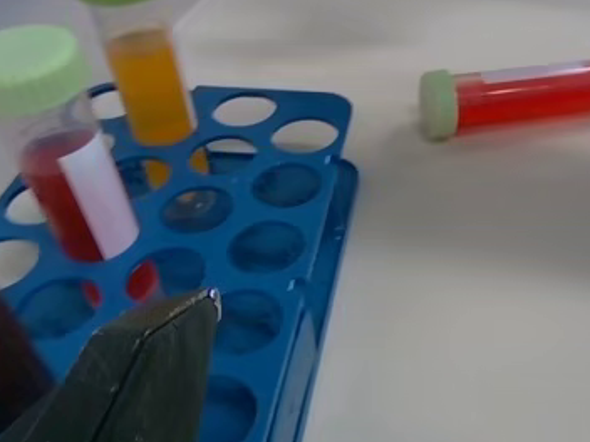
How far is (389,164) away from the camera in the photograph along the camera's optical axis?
13.45 inches

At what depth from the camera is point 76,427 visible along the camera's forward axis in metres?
0.066

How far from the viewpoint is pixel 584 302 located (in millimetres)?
258

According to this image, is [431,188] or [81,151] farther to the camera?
[431,188]

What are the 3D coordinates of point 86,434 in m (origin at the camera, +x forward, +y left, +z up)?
(0.065, 0.020, -0.021)

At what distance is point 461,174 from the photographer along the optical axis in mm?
329

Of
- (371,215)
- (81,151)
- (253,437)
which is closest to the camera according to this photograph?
(253,437)

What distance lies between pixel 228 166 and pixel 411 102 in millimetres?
131

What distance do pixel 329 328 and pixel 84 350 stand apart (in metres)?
0.198

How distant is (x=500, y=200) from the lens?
0.312 metres

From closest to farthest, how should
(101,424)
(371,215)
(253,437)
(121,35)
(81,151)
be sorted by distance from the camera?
(101,424) < (253,437) < (81,151) < (121,35) < (371,215)

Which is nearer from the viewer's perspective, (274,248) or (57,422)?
(57,422)

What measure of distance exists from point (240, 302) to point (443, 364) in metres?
0.081

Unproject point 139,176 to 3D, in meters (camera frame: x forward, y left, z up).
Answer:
(0.299, 0.066, 0.019)

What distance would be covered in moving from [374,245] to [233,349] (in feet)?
0.324

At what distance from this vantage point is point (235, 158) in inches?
12.00

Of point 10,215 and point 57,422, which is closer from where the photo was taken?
point 57,422

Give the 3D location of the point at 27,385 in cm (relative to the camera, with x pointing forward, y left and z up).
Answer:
(19.6, 7.6, -4.8)

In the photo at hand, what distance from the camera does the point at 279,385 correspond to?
198mm

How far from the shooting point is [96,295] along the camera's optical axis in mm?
243

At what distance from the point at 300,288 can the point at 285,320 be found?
0.059 ft

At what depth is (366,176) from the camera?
13.26 inches

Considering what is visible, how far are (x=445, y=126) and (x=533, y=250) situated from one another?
0.300ft
